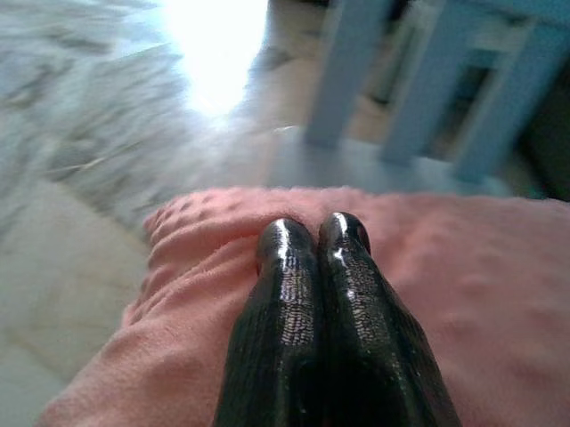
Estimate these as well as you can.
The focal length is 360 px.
From the camera, how far is the spot at pixel x=334, y=282 (centimeters)? Reply in plain English.
=> Around 7.0 centimetres.
Is the spot at pixel x=429, y=111 out past 70 centimetres from the camera? (Y/N)
=> N
Determine the distance from the spot at pixel x=314, y=169 to the spot at pixel x=488, y=285. (Unit: centimeters) Reply in plain English.
=> 28.6 centimetres
Between the spot at pixel x=249, y=164 and the spot at pixel x=175, y=96, how far is it (centimeters)? Reply in plain English.
=> My estimate is 30.4 centimetres.
Where along the depth axis is the spot at pixel x=66, y=347, counting from the camera (centimeters)? Reply in plain English.
=> It's 49.7 centimetres away.
Tell me how far into the scene the spot at pixel x=175, y=96 sits, measured from the camera. (Unit: centimeters) Reply in plain English.
=> 94.9 centimetres from the camera.
